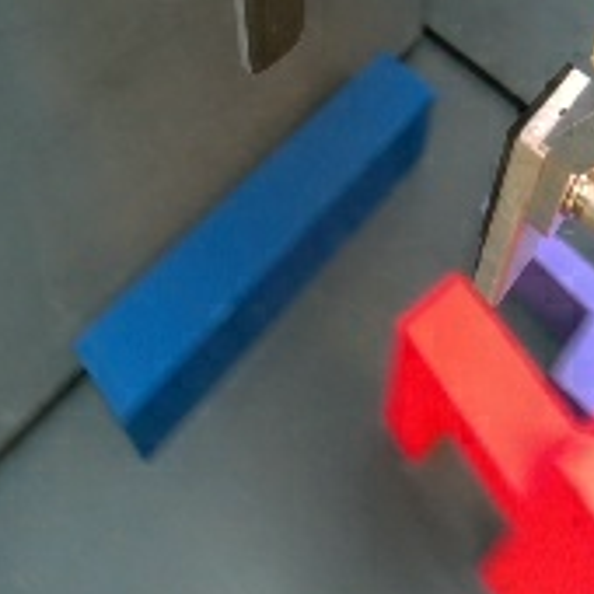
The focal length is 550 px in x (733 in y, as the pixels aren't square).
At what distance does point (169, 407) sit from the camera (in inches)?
9.52

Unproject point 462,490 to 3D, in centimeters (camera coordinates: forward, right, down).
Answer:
(23.9, 7.3, 6.4)

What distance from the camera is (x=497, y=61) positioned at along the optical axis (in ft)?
1.084

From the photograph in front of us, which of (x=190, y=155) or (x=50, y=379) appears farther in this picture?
(x=190, y=155)

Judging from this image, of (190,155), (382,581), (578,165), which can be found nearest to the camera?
(578,165)

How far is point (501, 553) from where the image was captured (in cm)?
19.9

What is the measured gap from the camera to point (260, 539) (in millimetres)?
236

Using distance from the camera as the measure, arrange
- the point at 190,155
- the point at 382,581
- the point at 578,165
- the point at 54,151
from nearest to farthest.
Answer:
the point at 578,165
the point at 382,581
the point at 54,151
the point at 190,155

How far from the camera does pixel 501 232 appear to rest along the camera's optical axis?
0.125 metres

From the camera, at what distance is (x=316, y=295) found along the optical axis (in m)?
0.283

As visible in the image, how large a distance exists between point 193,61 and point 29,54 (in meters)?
0.074

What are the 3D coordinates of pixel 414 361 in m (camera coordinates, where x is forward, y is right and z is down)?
(0.200, 0.043, 0.018)

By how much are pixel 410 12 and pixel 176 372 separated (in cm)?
23.2

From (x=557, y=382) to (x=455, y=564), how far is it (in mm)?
71

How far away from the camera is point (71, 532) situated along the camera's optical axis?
9.51 inches

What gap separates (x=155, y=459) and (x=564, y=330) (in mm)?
198

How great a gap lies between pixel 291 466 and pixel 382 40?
0.205m

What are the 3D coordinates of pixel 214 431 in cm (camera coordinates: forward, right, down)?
(25.7, -3.7, 4.6)

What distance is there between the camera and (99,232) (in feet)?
0.856

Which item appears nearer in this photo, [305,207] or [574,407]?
[574,407]

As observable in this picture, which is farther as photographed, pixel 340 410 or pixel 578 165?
pixel 340 410

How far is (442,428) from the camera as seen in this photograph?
0.792 ft

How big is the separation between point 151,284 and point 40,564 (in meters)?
0.097
